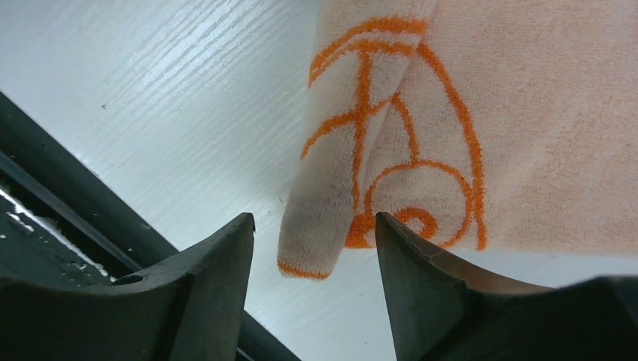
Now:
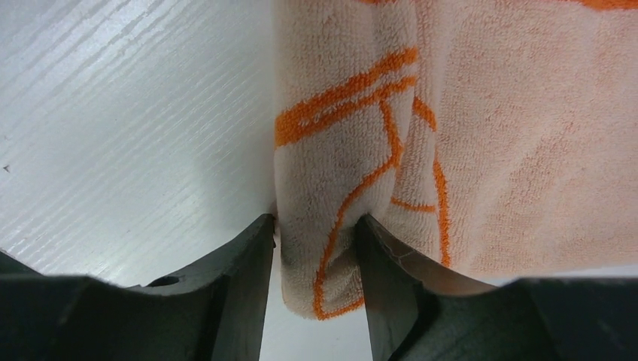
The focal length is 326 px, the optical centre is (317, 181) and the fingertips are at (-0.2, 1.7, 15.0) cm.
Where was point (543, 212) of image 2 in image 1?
[583, 187]
